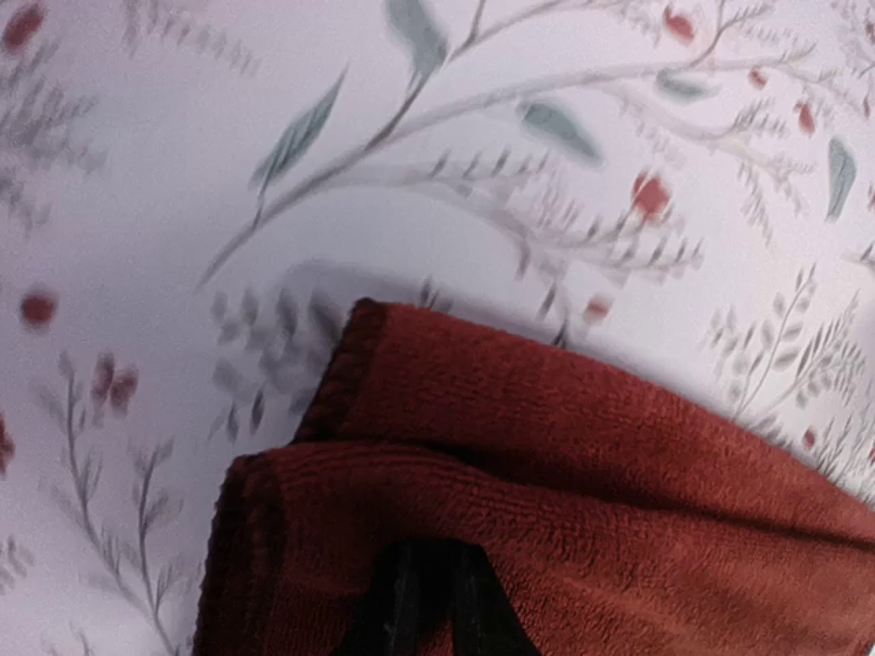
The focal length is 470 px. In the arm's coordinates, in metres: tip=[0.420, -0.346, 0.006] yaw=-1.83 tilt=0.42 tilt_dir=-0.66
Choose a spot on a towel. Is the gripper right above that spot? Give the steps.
Towel: at (639, 525)
Going straight down, the gripper lands at: (434, 557)
Offset right in the picture: about 0.047 m
Offset up in the picture: about 0.004 m
Picture right, in the arm's axes = (cos(yaw), sin(yaw)) = (cos(-1.83), sin(-1.83)) = (-0.256, -0.967)
Picture up, in the arm's axes = (-sin(yaw), cos(yaw)) = (0.967, -0.256)
Move = offset right * picture right + offset up * picture up = 0.047 * (-0.256, -0.967) + 0.004 * (0.967, -0.256) = (-0.008, -0.046) m
New position = tip + move = (0.420, -0.346) + (-0.008, -0.046) = (0.412, -0.392) m
Length of the move = sqrt((-0.008)^2 + (-0.046)^2) = 0.047 m
Lined up (within 0.02 m)? 0.047 >= 0.02, so no
